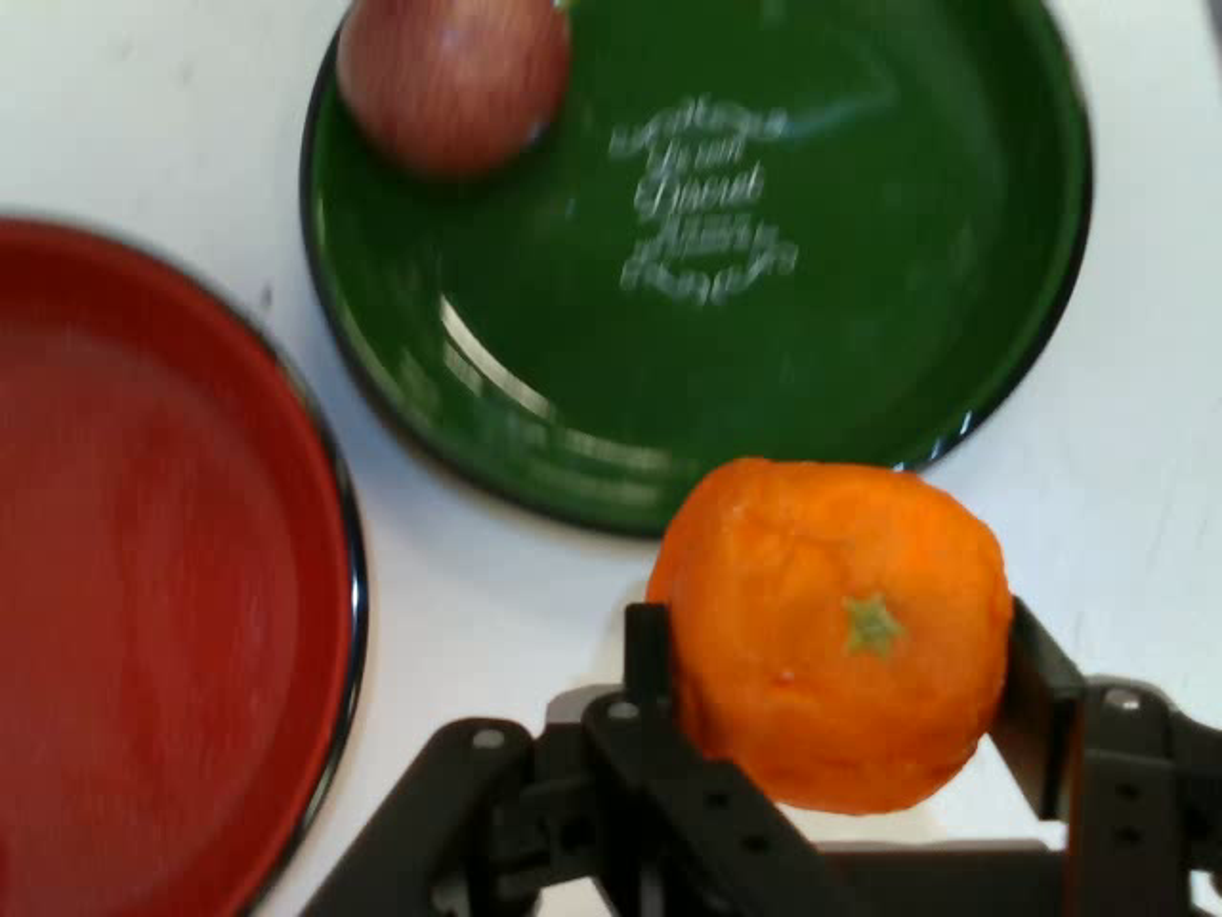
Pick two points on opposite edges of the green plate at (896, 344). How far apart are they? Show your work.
Real span ≈ 21.5 cm
Edge pixels: (312, 268), (1077, 268)
Span in pixels = 1077 - 312 = 765 px
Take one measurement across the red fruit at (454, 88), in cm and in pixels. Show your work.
Real span ≈ 6.4 cm
Edge pixels: (338, 88), (564, 88)
Span in pixels = 564 - 338 = 226 px
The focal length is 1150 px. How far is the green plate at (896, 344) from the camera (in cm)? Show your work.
Distance = focal length × real span / span in pixels = 1150 × 21.5 / 765 = 32.3 cm
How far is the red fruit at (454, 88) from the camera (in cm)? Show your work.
Distance = focal length × real span / span in pixels = 1150 × 6.4 / 226 = 32.6 cm
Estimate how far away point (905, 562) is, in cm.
15.8
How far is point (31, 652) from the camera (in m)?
0.351
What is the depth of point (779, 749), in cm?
15.4
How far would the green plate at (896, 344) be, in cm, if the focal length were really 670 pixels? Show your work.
Distance = focal length × real span / span in pixels = 670 × 21.5 / 765 = 18.8 cm
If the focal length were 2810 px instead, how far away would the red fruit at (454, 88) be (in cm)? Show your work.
Distance = focal length × real span / span in pixels = 2810 × 6.4 / 226 = 79.6 cm
